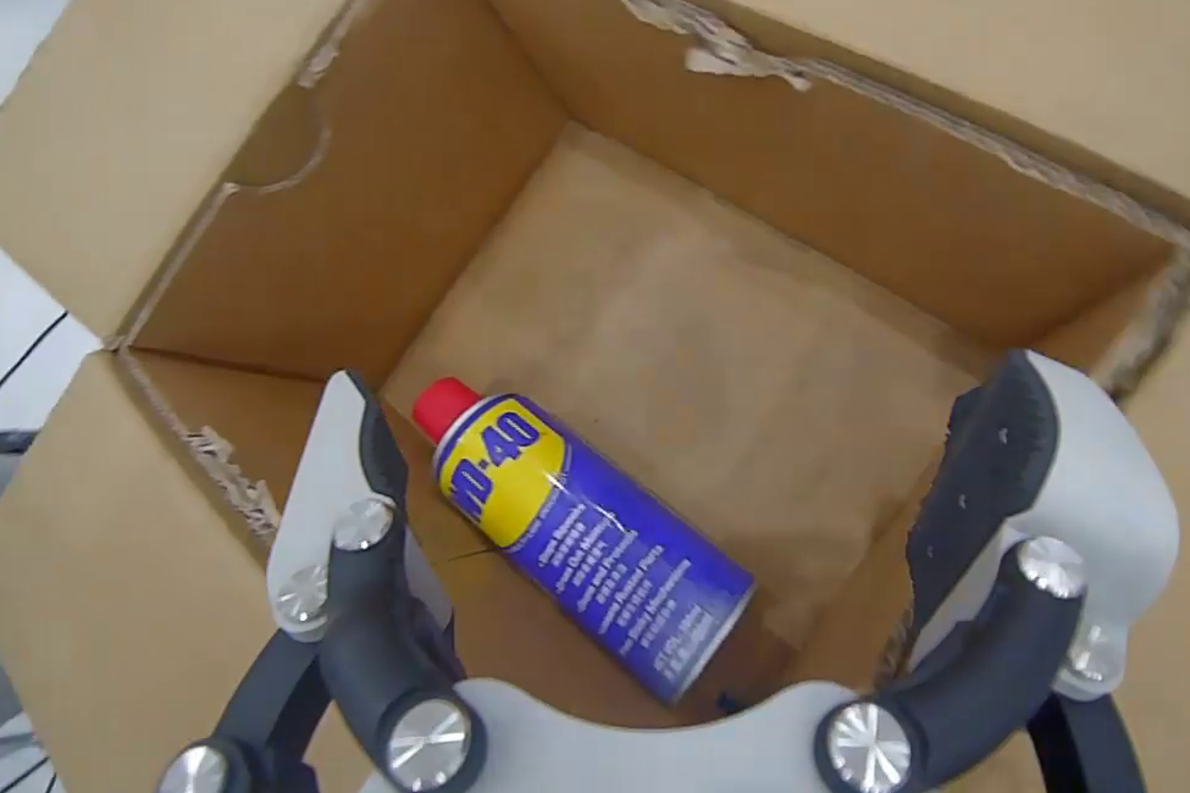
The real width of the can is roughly 63 mm.
